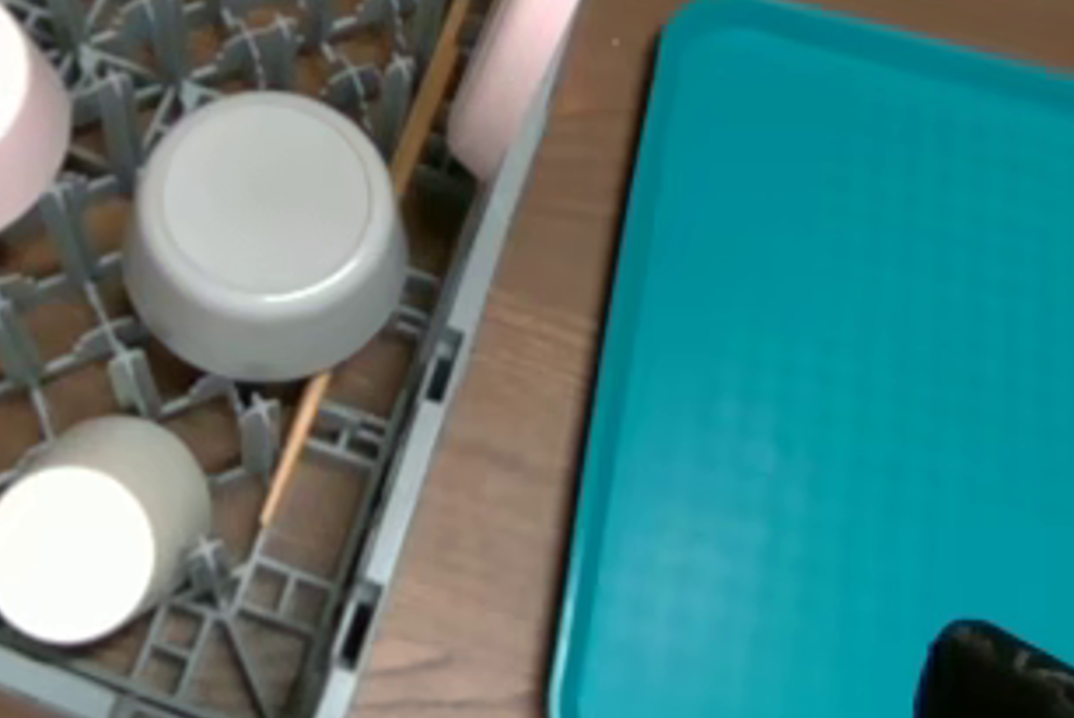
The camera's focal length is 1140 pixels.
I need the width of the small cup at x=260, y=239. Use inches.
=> about 4.1 inches
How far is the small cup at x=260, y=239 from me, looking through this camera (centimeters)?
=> about 42.7 centimeters
